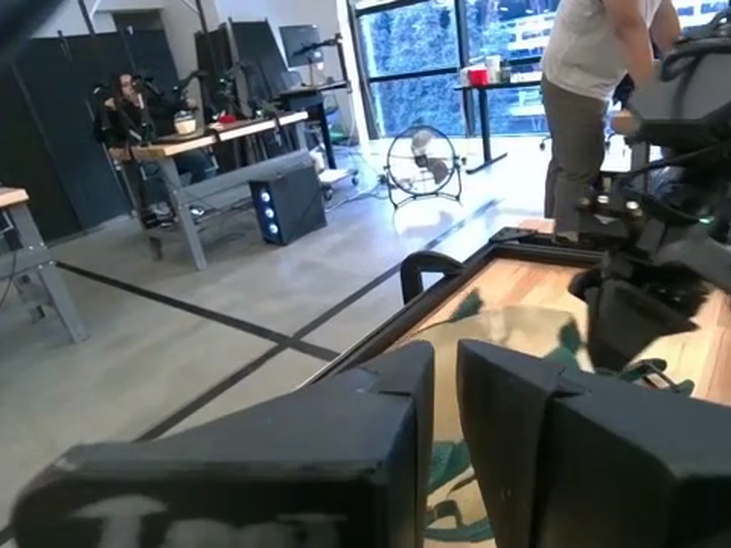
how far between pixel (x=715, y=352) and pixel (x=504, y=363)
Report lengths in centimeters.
51.3 centimeters
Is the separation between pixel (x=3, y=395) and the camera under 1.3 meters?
no
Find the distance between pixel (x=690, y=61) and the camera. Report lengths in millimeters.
282 millimeters
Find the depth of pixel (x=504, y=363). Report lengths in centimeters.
8.0 centimeters
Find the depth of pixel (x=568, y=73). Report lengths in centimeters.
156.4 centimeters
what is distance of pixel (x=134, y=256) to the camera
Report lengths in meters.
3.914 meters
